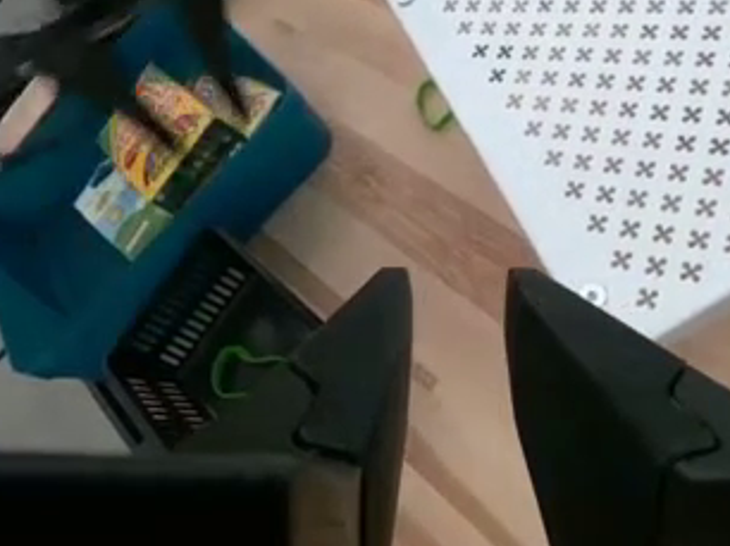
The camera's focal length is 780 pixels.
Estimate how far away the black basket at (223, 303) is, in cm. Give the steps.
Real size ≈ 11.0 cm
Edge pixels: (135, 406), (266, 274)
Apparent size = √((266 − 135)² + (406 − 274)²) = 186 px
Distance = focal length × real size ÷ apparent size = 780 × 11.0 ÷ 186 = 46.1 cm
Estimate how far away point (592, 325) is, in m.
0.085
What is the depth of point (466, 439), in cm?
39.9
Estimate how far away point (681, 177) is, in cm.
25.8
